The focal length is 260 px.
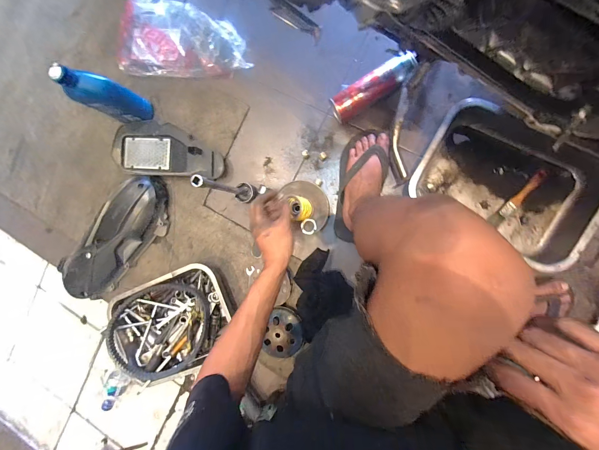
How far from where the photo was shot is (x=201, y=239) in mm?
776

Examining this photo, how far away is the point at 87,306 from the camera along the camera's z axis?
2.805ft

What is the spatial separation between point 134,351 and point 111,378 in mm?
146

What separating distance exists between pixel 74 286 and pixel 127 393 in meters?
0.392

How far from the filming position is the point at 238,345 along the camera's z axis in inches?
15.89

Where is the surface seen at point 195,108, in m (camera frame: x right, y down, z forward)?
(-0.309, -0.346, 0.772)

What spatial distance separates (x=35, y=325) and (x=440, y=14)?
4.904ft

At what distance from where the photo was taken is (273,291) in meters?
0.447

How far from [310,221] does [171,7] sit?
70.4 cm

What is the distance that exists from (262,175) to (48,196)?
0.737m

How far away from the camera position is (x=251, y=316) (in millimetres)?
420

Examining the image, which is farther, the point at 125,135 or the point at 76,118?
the point at 76,118

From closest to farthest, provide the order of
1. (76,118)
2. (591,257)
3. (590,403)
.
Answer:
(590,403) < (591,257) < (76,118)

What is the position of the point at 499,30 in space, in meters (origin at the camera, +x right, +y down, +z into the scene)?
(0.305, -0.296, 0.397)

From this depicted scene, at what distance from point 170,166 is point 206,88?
9.87 inches

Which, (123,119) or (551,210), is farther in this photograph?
(123,119)

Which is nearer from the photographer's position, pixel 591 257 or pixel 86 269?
pixel 591 257

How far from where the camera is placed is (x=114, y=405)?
0.844 meters

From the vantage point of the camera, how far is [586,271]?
1.970 ft

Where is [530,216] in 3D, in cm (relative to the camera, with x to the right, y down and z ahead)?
(55.2, -2.1, 62.3)

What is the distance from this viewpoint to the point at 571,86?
392 millimetres

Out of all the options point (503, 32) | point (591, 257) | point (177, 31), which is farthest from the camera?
point (177, 31)

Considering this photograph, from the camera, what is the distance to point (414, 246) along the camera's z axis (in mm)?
205
